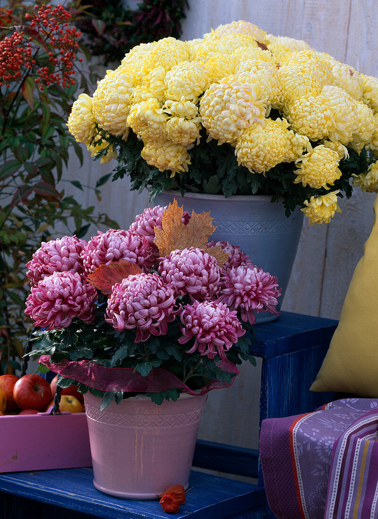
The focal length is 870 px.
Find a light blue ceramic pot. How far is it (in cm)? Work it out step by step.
Pixel: (250, 230)
Edge pixels: (166, 191), (294, 259)
Apparent span = √((294 - 166)² + (259 - 191)²) = 145 px
Real span ≈ 26.6 cm
Depth = focal length · real span / apparent span = 870 · 26.6 / 145 = 159.6 cm
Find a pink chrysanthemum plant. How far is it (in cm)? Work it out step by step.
Pixel: (146, 307)
Edge pixels: (27, 313), (279, 295)
Apparent span = √((279 - 27)² + (313 - 295)²) = 253 px
Real span ≈ 40.5 cm
Depth = focal length · real span / apparent span = 870 · 40.5 / 253 = 139.3 cm
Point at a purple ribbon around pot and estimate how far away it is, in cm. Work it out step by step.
Pixel: (129, 377)
Edge pixels: (39, 361), (231, 384)
Apparent span = √((231 - 39)² + (384 - 361)²) = 193 px
Real span ≈ 31.0 cm
Depth = focal length · real span / apparent span = 870 · 31.0 / 193 = 139.7 cm
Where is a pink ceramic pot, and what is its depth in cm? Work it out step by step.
Pixel: (142, 444)
Edge pixels: (93, 463), (200, 419)
Apparent span = √((200 - 93)² + (463 - 419)²) = 116 px
Real span ≈ 19.0 cm
Depth = focal length · real span / apparent span = 870 · 19.0 / 116 = 142.5 cm
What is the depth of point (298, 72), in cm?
152.1
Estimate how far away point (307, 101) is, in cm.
149.9
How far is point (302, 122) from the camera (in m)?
1.497
